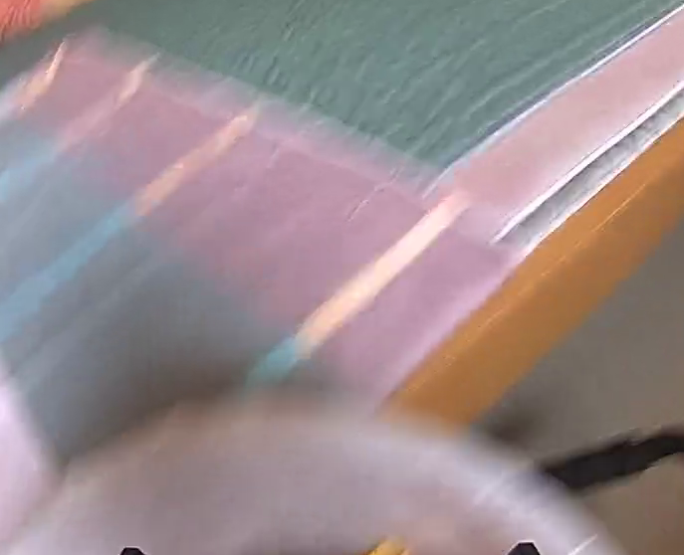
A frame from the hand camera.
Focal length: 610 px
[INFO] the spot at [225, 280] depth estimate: 382 mm
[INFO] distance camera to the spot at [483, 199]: 384 mm
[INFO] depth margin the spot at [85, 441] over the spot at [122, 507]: 105 mm
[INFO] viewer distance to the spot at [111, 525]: 223 mm
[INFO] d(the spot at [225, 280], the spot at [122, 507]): 184 mm
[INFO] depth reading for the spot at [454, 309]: 337 mm
